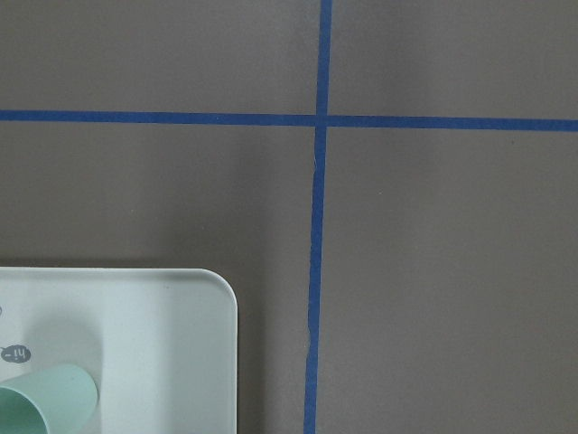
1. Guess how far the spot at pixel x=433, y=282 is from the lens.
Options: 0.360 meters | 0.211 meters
0.360 meters
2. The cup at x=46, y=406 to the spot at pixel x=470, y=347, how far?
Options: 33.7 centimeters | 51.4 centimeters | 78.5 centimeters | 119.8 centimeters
33.7 centimeters
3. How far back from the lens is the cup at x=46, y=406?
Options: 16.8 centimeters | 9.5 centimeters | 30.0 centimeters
30.0 centimeters
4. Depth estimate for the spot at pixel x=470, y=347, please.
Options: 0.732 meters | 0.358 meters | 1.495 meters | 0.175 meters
0.358 meters
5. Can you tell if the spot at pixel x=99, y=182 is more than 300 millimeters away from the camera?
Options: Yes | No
Yes
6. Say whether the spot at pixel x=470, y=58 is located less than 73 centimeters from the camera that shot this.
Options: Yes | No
Yes
